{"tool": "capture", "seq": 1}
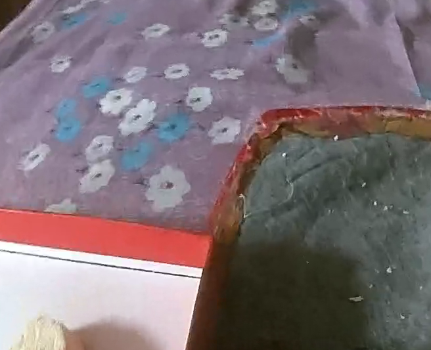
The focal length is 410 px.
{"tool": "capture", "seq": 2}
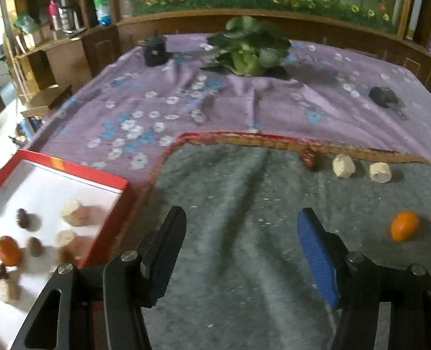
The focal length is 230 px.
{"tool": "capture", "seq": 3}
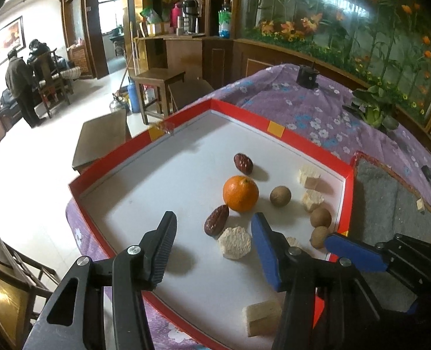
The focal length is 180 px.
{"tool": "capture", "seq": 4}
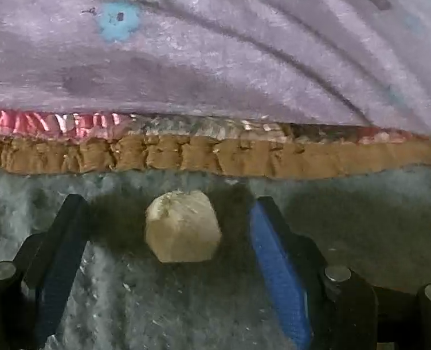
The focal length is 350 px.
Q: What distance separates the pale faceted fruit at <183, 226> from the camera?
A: The camera is 11.9 cm from the pale faceted fruit at <183, 226>.
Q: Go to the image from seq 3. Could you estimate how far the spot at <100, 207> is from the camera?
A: I'd estimate 16.5 cm.
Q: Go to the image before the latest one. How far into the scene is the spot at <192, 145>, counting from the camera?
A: Depth: 24.0 cm.
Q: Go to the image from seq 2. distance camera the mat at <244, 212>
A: Depth: 21.9 cm.
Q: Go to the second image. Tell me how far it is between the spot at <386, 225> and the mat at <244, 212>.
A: Just about 15.6 cm.
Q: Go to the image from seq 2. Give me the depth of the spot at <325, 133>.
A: Depth: 28.4 cm.
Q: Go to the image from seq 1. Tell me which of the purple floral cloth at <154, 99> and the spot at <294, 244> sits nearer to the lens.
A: Going with the spot at <294, 244>.
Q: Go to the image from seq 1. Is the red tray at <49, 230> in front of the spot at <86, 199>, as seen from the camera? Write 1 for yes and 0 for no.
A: 1
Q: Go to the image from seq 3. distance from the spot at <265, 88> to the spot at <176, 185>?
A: Somewhere around 34.7 cm.
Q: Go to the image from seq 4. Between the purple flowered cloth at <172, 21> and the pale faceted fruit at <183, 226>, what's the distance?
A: About 10.4 cm apart.
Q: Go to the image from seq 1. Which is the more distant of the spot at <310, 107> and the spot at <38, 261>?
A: The spot at <310, 107> is the farther one.
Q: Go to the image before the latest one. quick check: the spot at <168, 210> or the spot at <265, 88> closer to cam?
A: the spot at <168, 210>
